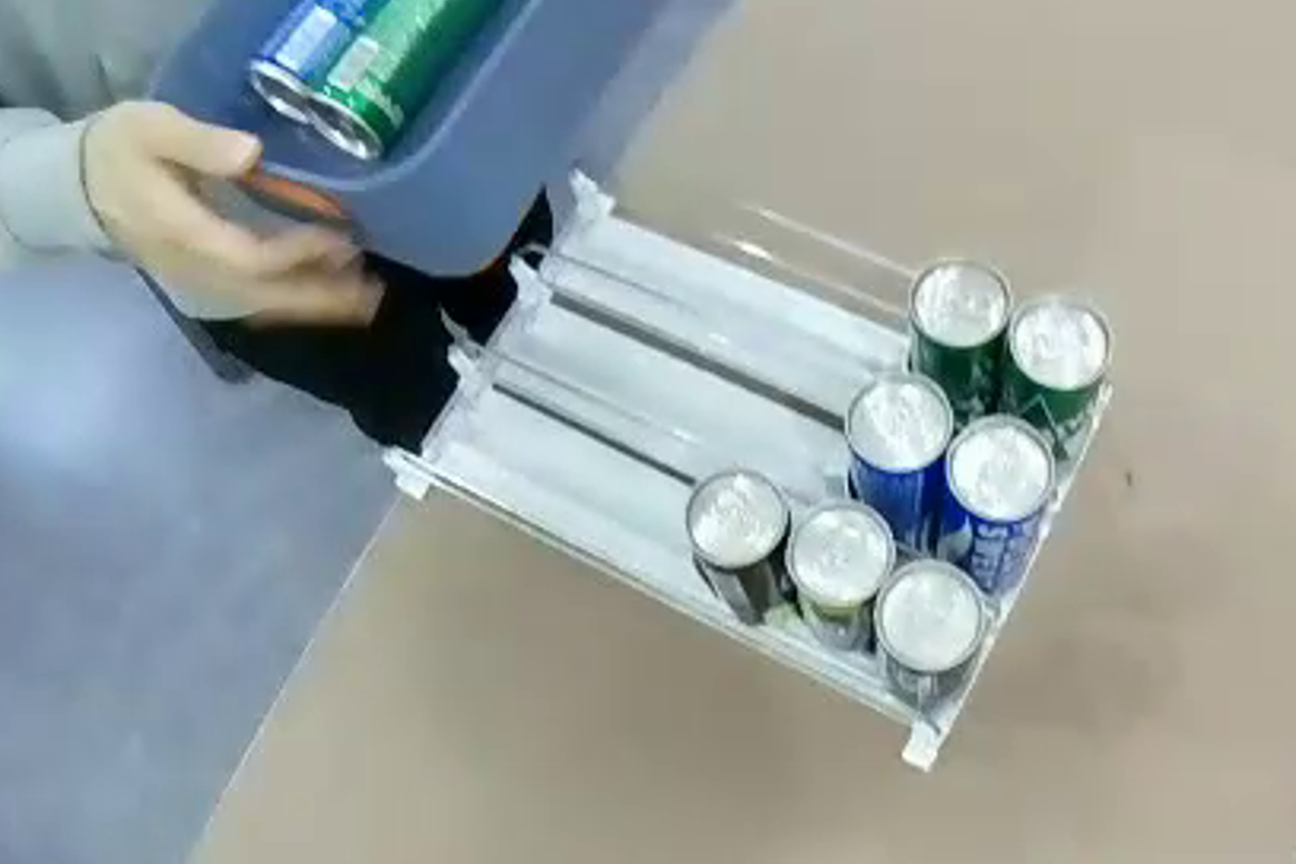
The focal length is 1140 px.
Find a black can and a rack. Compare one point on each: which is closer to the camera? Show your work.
Black can: at (738, 519), depth ≈ 55.7 cm
Rack: at (652, 363), depth ≈ 72.4 cm
Depths: 55.7 < 72.4
Answer: black can
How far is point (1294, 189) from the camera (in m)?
0.704
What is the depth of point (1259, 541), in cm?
63.7
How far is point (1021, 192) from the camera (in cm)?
73.0
